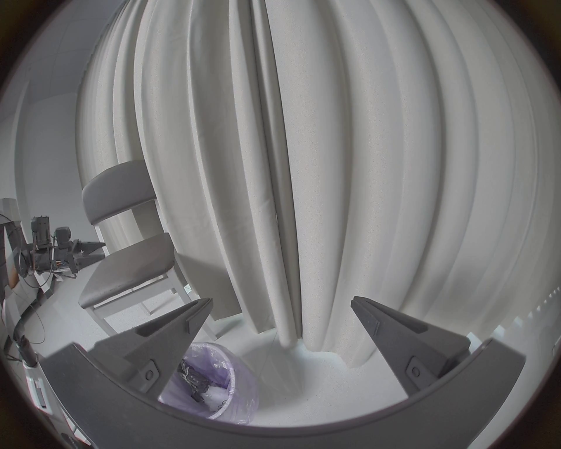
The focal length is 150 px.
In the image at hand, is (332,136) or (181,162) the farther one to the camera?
(181,162)

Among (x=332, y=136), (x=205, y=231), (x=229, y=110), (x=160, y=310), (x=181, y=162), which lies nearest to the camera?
(x=332, y=136)

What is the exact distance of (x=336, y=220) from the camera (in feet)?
0.806

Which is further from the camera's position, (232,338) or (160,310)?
(160,310)

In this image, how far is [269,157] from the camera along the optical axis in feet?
0.787

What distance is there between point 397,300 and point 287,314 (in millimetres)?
283

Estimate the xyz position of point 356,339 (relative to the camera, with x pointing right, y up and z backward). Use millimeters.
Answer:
(210, -314, -329)

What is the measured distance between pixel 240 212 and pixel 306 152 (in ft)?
0.719

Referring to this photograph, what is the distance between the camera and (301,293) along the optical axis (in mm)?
391

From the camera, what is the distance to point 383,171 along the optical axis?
0.190 metres

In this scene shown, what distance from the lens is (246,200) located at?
0.366 metres

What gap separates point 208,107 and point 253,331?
78.2 cm

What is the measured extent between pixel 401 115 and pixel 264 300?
580 mm

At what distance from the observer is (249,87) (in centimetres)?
18.3

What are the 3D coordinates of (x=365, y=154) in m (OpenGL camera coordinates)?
(0.131, 0.108, -0.200)

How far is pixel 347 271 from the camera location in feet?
0.951

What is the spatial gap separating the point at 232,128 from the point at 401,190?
1.118 feet

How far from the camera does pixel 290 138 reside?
228 mm

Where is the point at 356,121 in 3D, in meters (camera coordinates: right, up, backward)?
(0.116, 0.155, -0.186)

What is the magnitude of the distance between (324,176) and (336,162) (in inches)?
1.09

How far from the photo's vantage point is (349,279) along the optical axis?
11.68 inches

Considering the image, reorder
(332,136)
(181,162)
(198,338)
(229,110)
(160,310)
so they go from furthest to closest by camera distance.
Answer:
(160,310)
(198,338)
(181,162)
(229,110)
(332,136)

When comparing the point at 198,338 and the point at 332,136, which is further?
the point at 198,338
